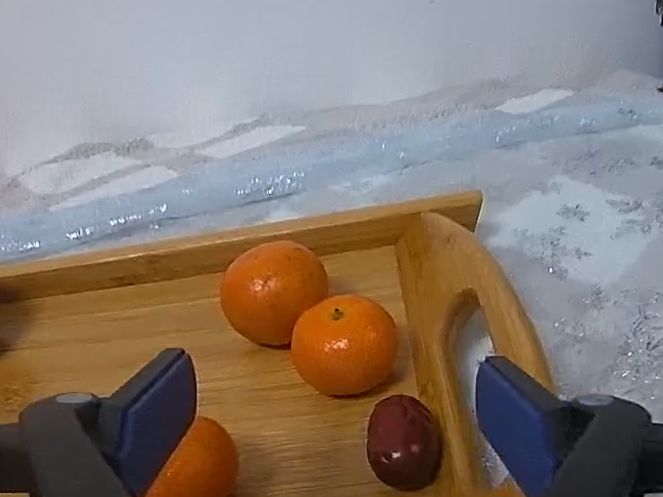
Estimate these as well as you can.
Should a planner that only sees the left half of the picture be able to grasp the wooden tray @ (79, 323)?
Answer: yes
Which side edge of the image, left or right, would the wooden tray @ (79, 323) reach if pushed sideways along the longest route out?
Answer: right
